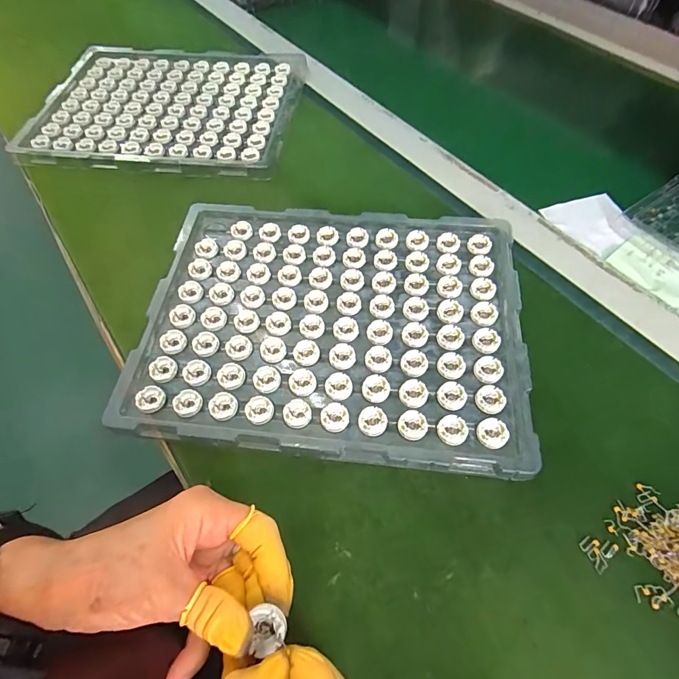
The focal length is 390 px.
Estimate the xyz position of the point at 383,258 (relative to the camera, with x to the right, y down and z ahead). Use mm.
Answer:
(45, -83, 395)

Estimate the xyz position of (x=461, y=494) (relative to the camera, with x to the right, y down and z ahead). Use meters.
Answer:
(0.092, 0.117, 0.293)

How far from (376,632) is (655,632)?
0.588 ft

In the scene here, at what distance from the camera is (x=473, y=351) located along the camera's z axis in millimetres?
343

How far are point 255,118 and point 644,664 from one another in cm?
63.9

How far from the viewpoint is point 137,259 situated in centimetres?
44.9

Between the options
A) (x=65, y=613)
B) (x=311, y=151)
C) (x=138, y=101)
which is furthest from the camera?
(x=138, y=101)

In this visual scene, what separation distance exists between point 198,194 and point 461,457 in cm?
41.1

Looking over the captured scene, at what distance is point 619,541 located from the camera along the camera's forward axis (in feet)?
0.903

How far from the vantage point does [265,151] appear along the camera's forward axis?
47.6cm

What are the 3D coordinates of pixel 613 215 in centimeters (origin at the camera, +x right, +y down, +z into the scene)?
(31.4, -14.3, 44.5)

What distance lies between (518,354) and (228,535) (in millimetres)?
261

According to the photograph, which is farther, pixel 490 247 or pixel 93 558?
pixel 490 247

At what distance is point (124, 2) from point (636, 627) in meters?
1.156

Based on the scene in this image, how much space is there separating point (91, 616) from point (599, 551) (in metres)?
0.314

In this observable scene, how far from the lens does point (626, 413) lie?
1.060ft

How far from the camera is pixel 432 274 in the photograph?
1.263 ft

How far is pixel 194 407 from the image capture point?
328 millimetres

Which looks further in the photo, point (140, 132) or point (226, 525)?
point (140, 132)

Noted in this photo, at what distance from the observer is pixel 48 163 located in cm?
49.4

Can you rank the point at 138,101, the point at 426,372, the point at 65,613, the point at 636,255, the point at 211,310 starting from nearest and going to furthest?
1. the point at 65,613
2. the point at 426,372
3. the point at 211,310
4. the point at 636,255
5. the point at 138,101

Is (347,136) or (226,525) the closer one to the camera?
(226,525)

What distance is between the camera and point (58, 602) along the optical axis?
186mm
